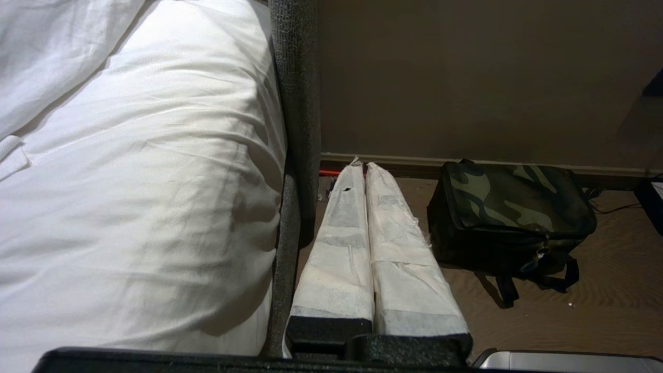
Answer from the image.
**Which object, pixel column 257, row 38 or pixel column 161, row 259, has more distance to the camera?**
I'd go with pixel column 257, row 38.

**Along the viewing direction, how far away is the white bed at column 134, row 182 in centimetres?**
About 26.4 centimeters.

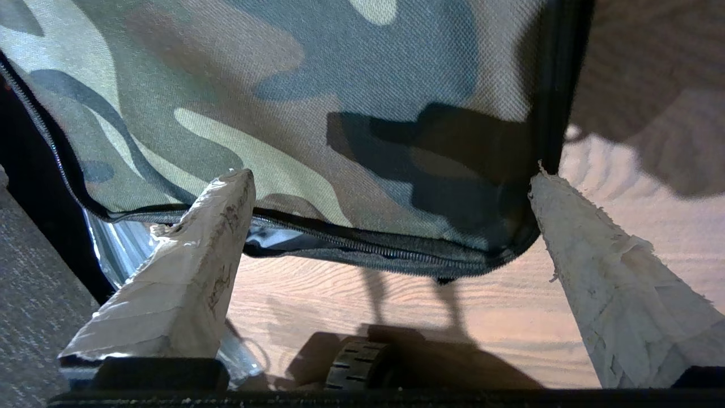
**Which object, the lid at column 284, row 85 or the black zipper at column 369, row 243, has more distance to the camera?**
I'd go with the black zipper.

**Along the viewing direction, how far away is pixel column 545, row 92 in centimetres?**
About 13.3 centimeters.

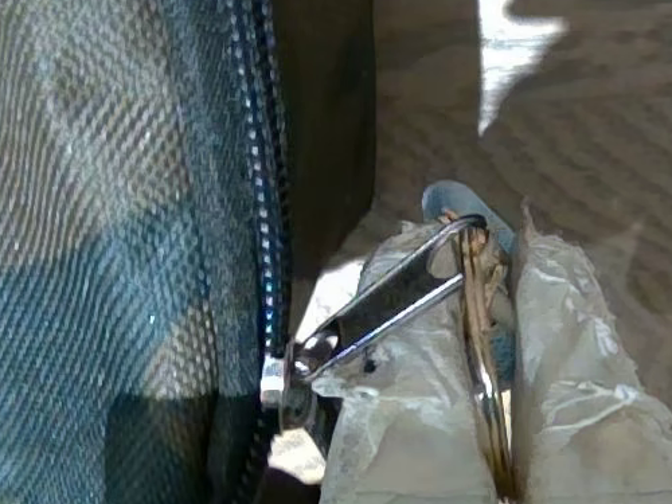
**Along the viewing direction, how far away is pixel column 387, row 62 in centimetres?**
About 26.2 centimeters.

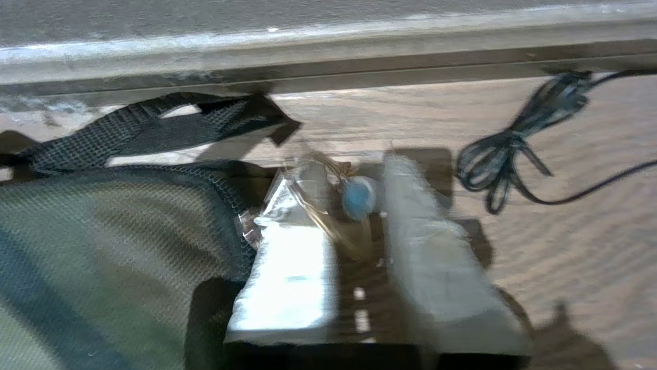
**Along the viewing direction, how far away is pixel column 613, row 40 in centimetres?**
About 23.2 centimeters.

